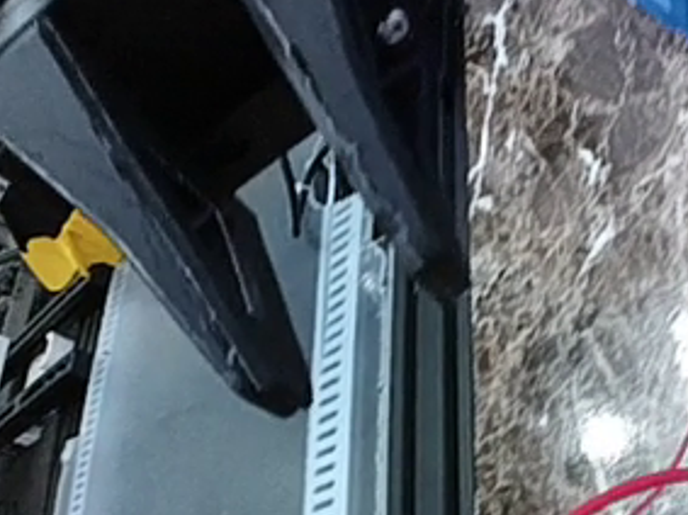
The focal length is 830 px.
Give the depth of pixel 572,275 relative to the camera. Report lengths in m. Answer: Somewhere near 0.387 meters.
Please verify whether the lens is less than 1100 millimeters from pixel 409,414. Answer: Yep.
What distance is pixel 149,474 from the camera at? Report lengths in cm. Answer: Its depth is about 62.5 centimeters.
